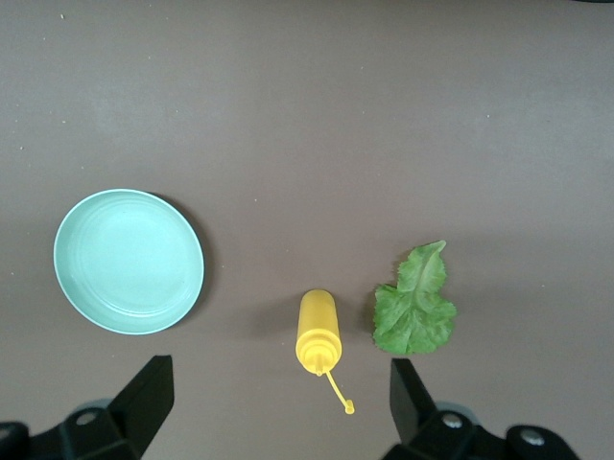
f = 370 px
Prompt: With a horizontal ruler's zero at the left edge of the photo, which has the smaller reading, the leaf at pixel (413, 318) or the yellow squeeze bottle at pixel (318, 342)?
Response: the yellow squeeze bottle

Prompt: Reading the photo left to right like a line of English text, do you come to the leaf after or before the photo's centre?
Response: after

